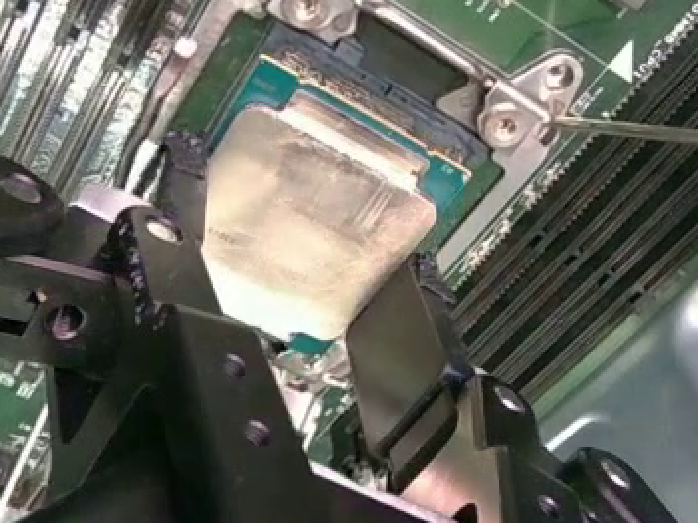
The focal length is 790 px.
Can you tell if the point at (255, 518) is closer to the camera than the point at (259, 223)? yep
Find the depth of the cpu at pixel (315, 209). ~5.7 inches
i need the depth for the point at (307, 128) ~5.4 inches
How far apart are the cpu at pixel (315, 209) and the point at (255, 518) in real space, point to point? ~3.3 inches
At what distance from the camera does the point at (506, 144) appear? ~6.4 inches
